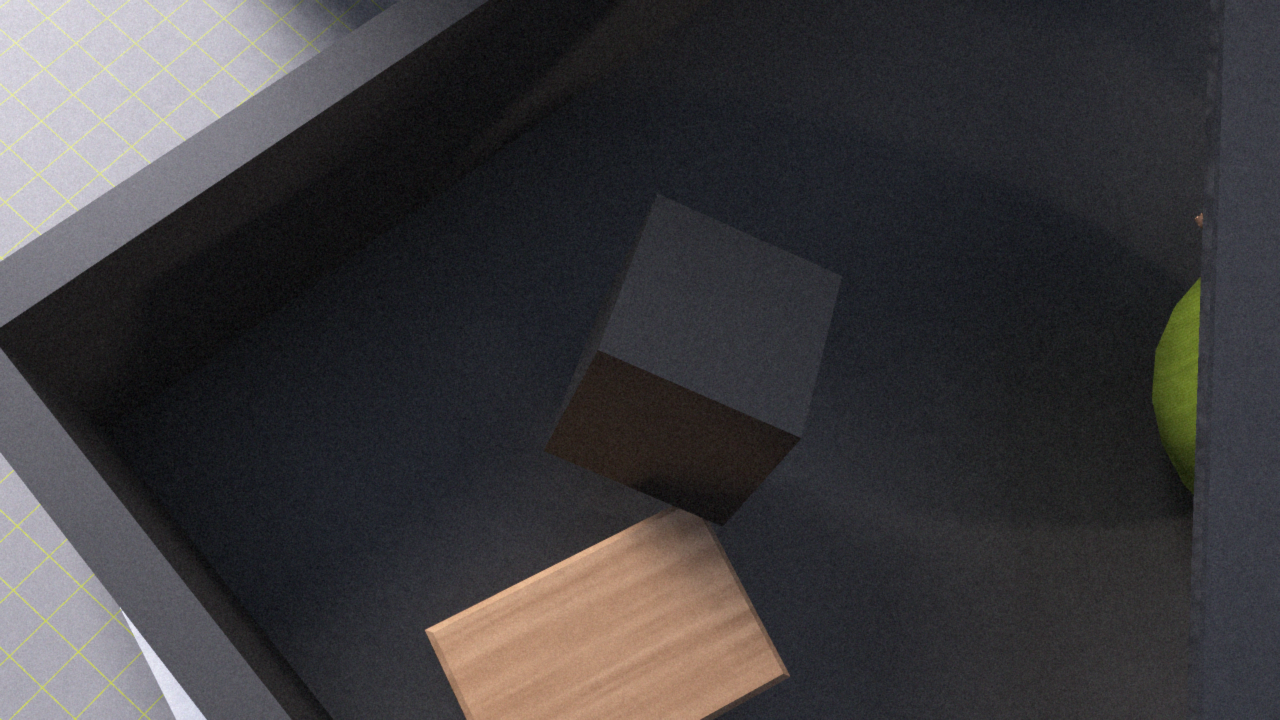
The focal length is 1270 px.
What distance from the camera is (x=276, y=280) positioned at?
0.277 m

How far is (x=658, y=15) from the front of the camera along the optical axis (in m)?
0.311

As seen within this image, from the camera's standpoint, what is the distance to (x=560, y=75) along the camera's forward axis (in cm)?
29.7

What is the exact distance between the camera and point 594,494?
289 mm

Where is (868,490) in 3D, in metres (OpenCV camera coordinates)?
(0.053, 0.031, 0.298)

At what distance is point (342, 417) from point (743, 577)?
0.320 ft

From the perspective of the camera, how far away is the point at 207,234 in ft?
0.775

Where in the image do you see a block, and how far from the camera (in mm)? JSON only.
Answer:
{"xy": [615, 634], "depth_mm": 241}

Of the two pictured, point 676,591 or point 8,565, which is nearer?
point 676,591

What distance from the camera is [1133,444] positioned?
0.310m

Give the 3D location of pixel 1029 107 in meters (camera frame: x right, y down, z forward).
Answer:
(0.102, -0.066, 0.333)

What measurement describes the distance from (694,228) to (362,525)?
104mm

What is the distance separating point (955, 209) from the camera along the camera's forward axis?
321mm

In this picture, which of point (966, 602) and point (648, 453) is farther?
point (966, 602)

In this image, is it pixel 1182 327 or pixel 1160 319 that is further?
pixel 1160 319

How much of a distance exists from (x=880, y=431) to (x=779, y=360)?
0.278ft

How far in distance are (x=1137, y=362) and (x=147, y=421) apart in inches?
9.26

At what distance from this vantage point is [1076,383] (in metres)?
0.312
